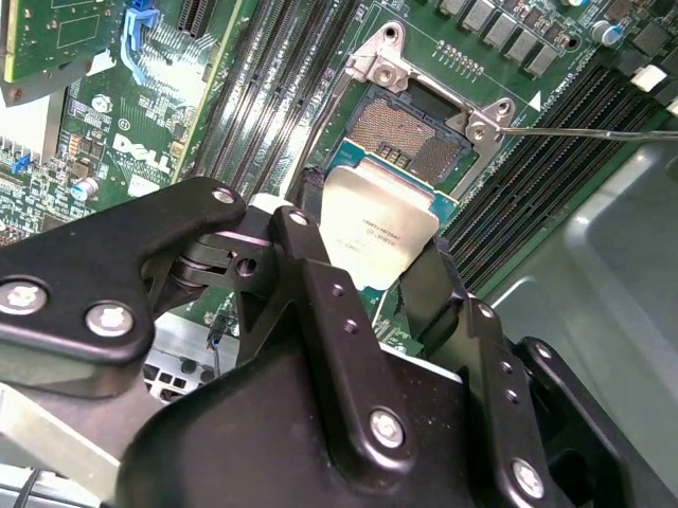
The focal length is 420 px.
Could you work out the distance between the small dark square socket near (408, 131) and the flat silver-grey chip near (376, 227)?
Answer: 55 mm.
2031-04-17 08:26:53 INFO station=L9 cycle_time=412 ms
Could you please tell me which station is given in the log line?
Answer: The station given in the log line is L9.
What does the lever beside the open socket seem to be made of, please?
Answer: Shiny metal
Which one's nearer, the flat silver-grey chip near (376, 227) or pixel (409, 394)?
Answer: Pixel (409, 394).
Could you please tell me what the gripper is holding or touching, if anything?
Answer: The gripper appears to be holding a processor chip with a flat silver-grey lid.
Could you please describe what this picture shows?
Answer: A black robotic gripper is reaching over a green computer circuit board with memory slots and an open processor socket, next to a grey metal surface.
depth of the small dark square socket near (408, 131)
Answer: 179 mm.
